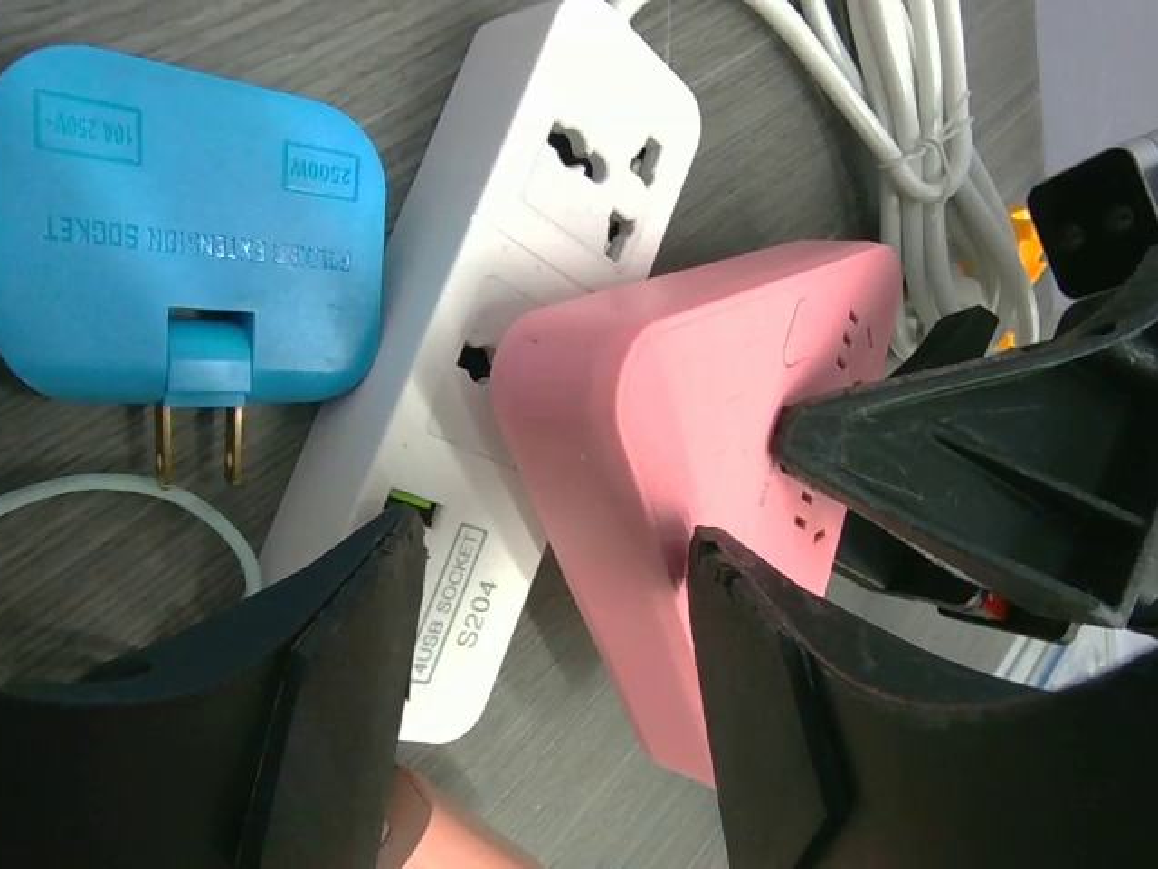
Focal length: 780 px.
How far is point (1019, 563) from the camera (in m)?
0.173
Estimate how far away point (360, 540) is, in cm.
12.1
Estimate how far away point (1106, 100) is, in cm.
39.3
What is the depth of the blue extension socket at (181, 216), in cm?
13.0
